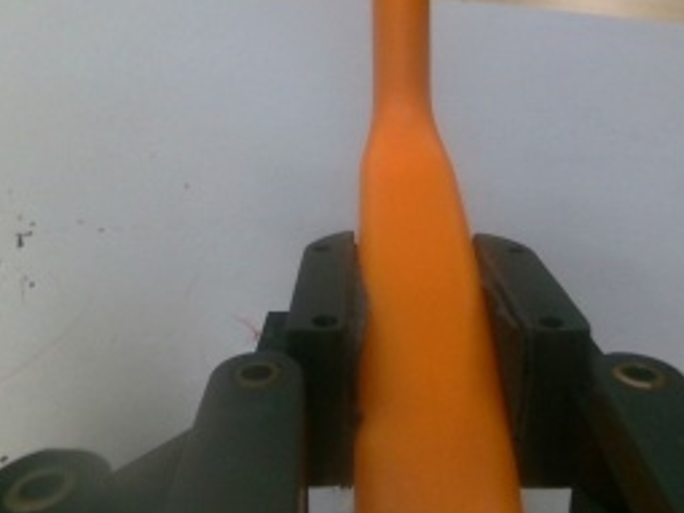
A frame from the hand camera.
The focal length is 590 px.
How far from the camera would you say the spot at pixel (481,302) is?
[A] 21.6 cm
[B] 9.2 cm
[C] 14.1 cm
[B]
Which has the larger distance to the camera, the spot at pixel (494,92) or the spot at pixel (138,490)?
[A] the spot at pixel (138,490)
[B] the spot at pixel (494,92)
[B]
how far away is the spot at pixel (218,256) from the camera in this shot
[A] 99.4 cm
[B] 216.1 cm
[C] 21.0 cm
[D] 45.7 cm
[C]
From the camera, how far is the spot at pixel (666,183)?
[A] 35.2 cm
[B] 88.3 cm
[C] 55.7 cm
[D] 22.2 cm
[D]
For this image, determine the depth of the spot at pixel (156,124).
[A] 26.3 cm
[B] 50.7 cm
[A]
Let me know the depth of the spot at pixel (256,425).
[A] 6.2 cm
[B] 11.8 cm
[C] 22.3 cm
[A]
